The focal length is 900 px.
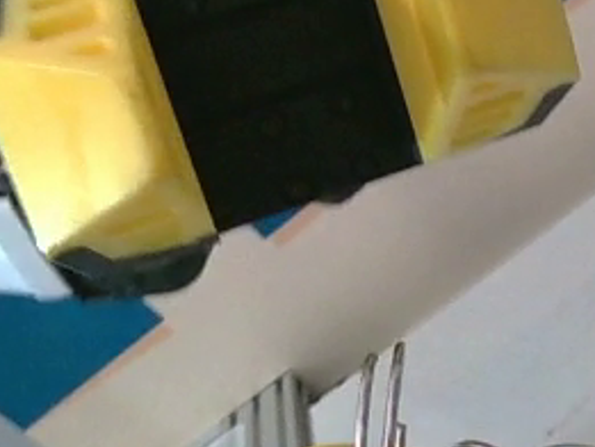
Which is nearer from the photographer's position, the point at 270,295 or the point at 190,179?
the point at 190,179

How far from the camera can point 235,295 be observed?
0.841 m

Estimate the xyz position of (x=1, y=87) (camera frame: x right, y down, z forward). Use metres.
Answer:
(-0.041, -0.019, 0.126)

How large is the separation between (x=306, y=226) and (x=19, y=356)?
11.63 inches

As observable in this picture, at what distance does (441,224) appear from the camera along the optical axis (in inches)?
32.25

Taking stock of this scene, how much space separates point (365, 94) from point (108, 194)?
0.084m

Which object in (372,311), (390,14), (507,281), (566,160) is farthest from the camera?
(372,311)

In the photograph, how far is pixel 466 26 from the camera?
11.7 cm

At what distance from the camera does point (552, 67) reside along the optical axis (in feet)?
0.428

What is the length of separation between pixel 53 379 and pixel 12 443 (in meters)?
0.360

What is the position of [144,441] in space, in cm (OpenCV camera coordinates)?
(-15.0, 21.5, 91.6)

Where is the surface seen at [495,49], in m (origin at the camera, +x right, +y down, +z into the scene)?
(0.027, -0.024, 0.120)

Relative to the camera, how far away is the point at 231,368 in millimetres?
879

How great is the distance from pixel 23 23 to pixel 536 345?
58.7cm

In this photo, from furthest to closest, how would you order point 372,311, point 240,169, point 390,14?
point 372,311, point 240,169, point 390,14

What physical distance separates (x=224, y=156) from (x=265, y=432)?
26.86 inches

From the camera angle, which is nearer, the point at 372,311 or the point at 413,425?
the point at 413,425

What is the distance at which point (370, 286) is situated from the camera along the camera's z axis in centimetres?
84.4

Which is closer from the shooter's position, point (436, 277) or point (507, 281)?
point (507, 281)

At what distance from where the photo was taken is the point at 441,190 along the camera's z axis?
2.638ft

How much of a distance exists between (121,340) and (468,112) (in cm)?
75.5

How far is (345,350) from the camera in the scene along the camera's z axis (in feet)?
2.871

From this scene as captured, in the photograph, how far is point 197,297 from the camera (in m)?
0.840
